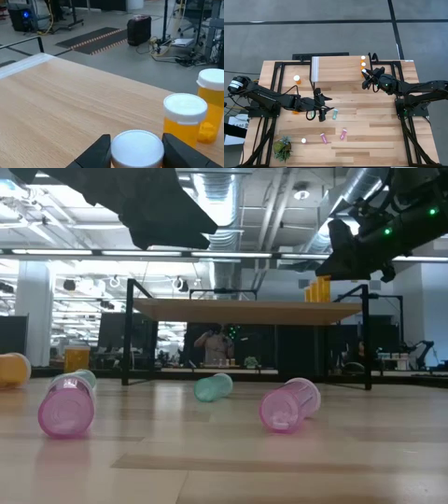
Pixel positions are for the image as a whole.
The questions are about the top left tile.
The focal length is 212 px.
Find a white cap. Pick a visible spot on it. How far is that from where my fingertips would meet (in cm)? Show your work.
Where the fingertips would meet: pixel (134, 144), depth ≈ 10.9 cm
White cap: pixel (137, 149), depth ≈ 9.5 cm
Forward = object depth − fingertip depth = 9.5 − 10.9 = -1.4 cm
Right of the fingertips ≈ 0.0 cm
Down from the fingertips ≈ 0.0 cm
Distance = √(forward² + right² + down²) = √((-1.4)² + 0.0² + 0.0²) = 1.4 cm
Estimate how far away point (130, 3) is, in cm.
522.2
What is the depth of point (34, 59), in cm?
39.6
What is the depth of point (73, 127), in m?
0.22
